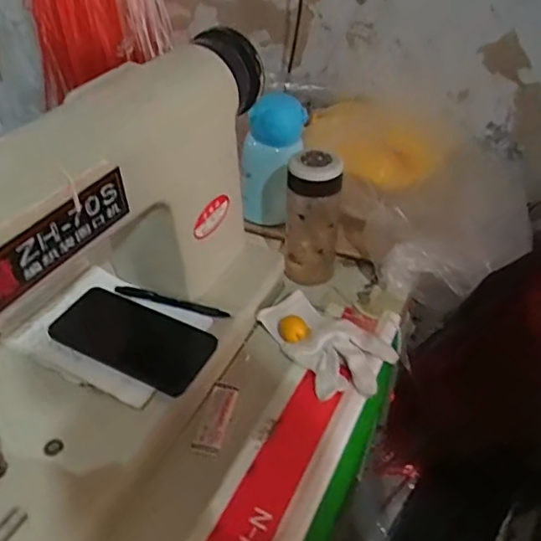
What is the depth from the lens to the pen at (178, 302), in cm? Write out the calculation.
Edges: (115, 287), (230, 316)
Actual size parallel to the image plane ≈ 13.4 cm
Size in pixels = √((230 - 115)² + (316 - 287)²) = 119 px
Focal length ≈ 540 px
Distance = focal length × actual size / size in pixels = 540 × 13.4 / 119 = 60.8 cm
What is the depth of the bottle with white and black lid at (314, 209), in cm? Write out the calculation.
Edges: (316, 150), (311, 286)
Actual size parallel to the image plane ≈ 17.2 cm
Size in pixels = √((316 - 311)² + (286 - 150)²) = 136 px
Distance = focal length × actual size / size in pixels = 540 × 17.2 / 136 = 68.3 cm
